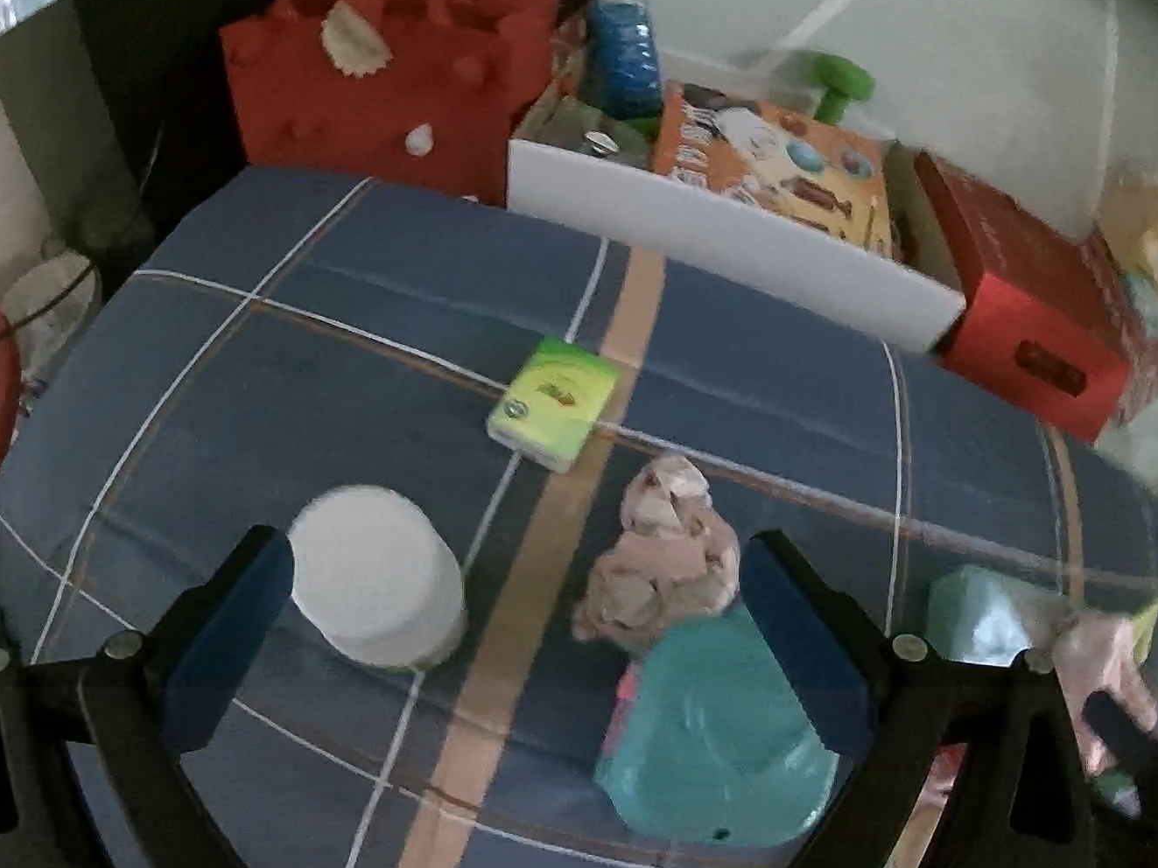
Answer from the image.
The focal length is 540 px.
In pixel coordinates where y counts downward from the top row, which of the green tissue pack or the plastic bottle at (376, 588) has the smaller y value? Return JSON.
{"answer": "the green tissue pack"}
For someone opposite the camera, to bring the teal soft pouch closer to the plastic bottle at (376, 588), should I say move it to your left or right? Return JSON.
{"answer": "right"}
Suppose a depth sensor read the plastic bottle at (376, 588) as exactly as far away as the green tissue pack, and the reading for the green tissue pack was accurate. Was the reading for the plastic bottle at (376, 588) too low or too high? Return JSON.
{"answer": "too high"}
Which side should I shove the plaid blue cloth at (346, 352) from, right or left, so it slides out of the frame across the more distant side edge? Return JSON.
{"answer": "left"}
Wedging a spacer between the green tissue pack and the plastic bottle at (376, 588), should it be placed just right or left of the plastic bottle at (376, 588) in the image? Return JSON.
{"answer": "right"}
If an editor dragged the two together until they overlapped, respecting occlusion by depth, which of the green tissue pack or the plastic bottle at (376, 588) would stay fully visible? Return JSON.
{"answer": "the plastic bottle"}
